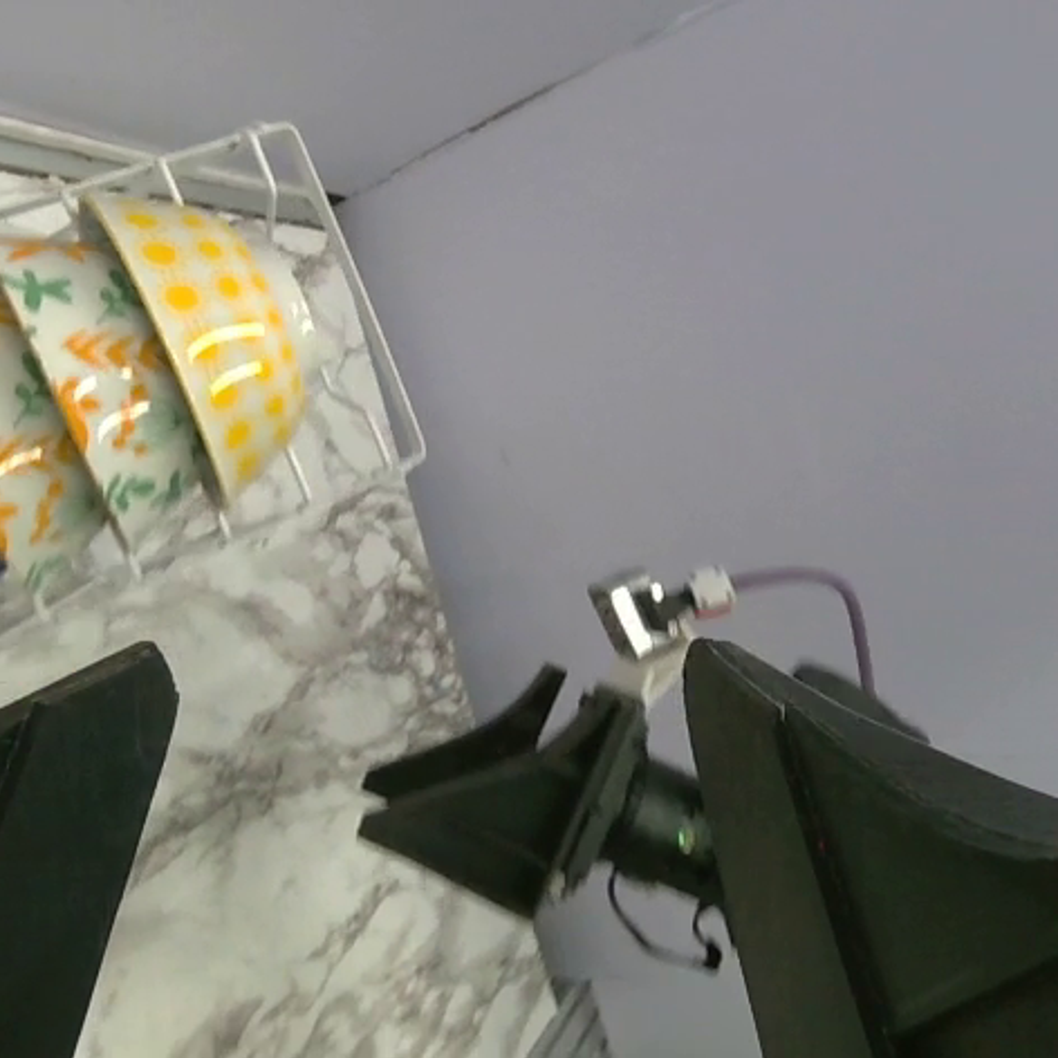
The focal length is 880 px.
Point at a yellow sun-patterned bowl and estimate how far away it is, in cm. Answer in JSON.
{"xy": [225, 303], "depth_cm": 28.4}
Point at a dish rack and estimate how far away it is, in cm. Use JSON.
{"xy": [240, 178], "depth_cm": 65.5}
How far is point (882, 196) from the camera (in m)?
0.574
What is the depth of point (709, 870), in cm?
40.3
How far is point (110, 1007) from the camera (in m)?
0.437
